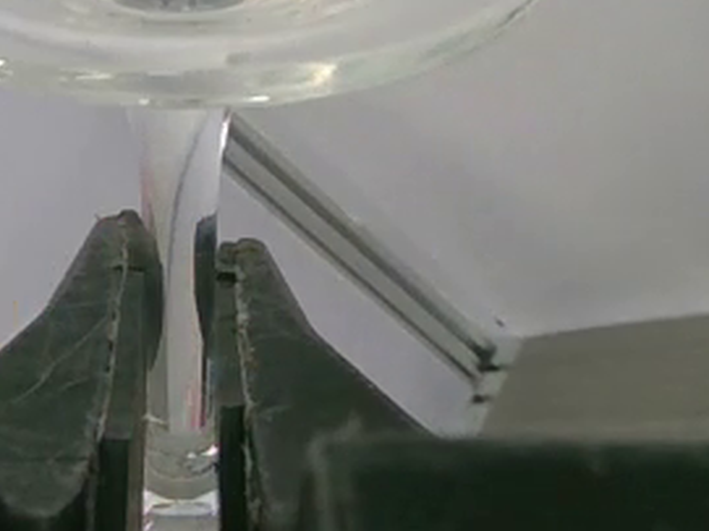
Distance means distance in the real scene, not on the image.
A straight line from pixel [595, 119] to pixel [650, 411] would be 19 cm long.
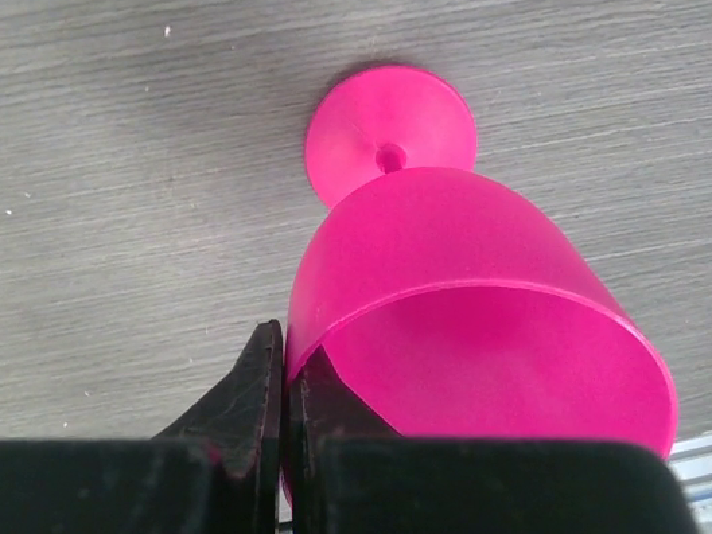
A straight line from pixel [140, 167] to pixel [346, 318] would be 18 cm long.
